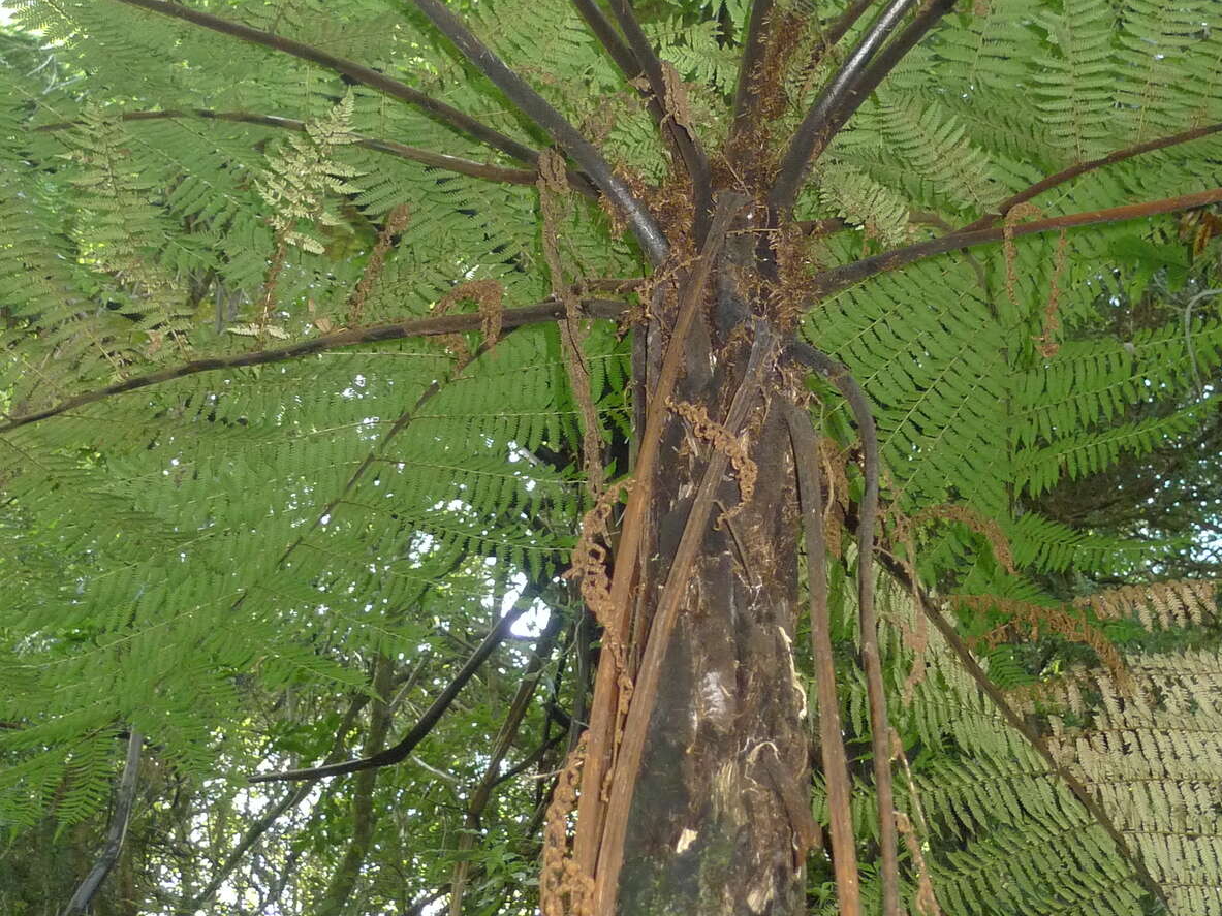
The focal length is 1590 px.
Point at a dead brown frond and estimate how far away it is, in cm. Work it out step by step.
Position in the image: (572, 317)
Endpoints: (546, 148), (597, 495)
Size in pixels = √((597 - 546)² + (495 - 148)²) = 351 px
True size ≈ 39.1 cm
Depth = focal length × true size / size in pixels = 1590 × 39.1 / 351 = 177.1 cm
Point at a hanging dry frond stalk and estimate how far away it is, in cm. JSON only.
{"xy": [887, 810], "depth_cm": 120.7}
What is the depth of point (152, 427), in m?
2.24
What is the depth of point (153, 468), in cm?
227.7
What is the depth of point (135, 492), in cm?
224.3
